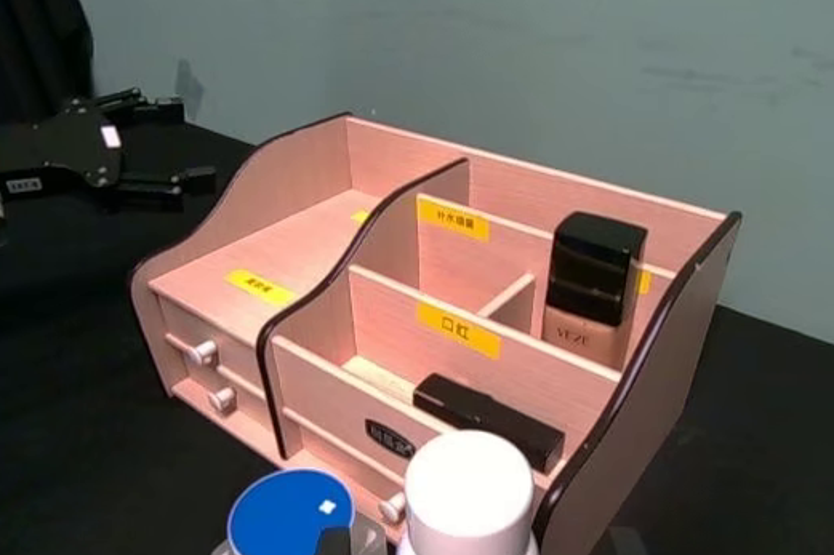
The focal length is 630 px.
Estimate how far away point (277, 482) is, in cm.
28.4
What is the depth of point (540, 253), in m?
0.330
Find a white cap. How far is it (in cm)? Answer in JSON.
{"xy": [469, 485], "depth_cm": 16.8}
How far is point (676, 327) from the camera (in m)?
0.283
